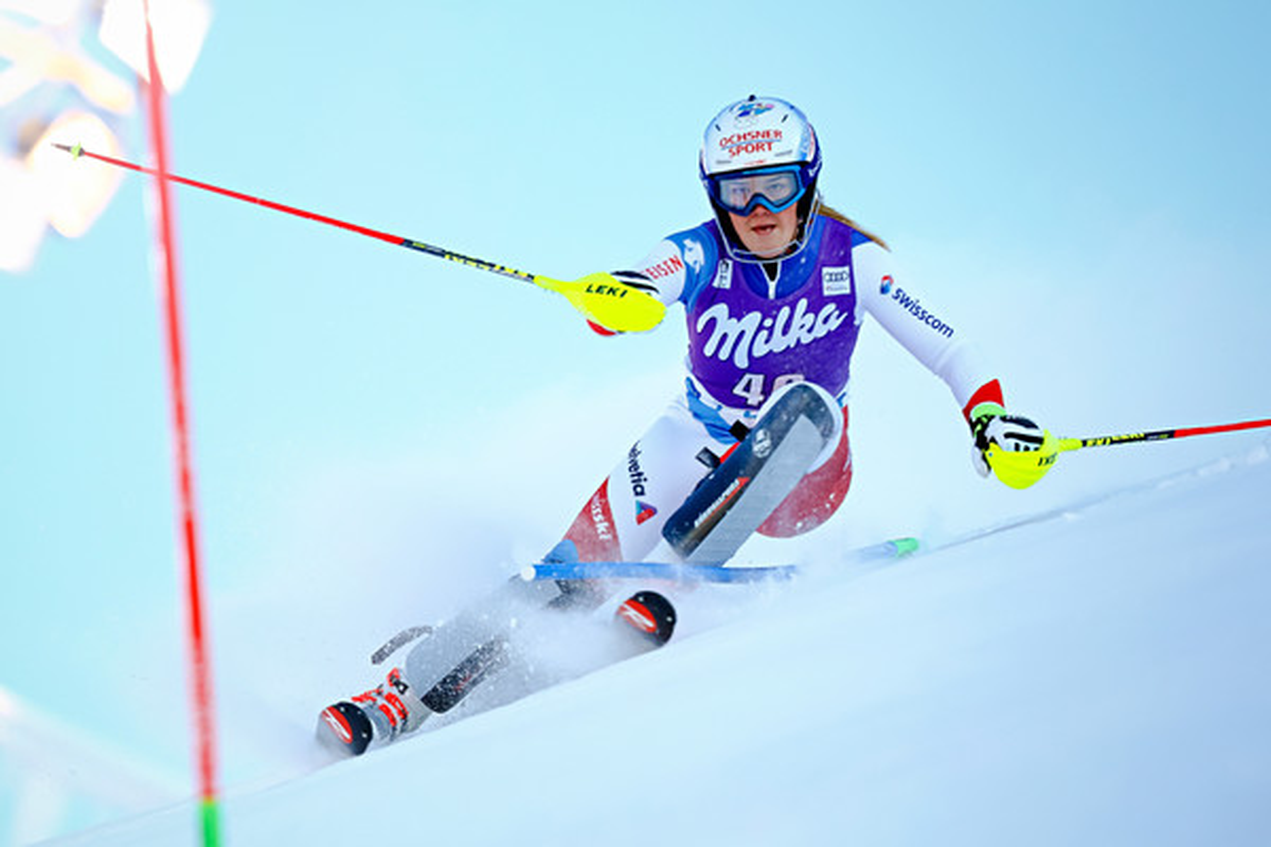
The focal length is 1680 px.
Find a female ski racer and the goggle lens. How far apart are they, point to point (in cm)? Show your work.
Female ski racer: at (738, 375), depth ≈ 314.0 cm
Goggle lens: at (759, 191), depth ≈ 301.4 cm
Gap across the image ≈ 32.9 cm
Depth gap = 314.0 − 301.4 = 12.6 cm
Distance = √(gap across the image² + depth gap²) = √(32.9² + 12.6²) = 35.2 cm
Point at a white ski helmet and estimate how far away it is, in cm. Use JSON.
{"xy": [765, 157], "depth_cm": 298.5}
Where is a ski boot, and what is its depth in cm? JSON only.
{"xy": [371, 716], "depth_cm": 264.5}
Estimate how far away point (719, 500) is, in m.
2.830
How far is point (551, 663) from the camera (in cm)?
270.9
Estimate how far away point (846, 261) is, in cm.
309.6
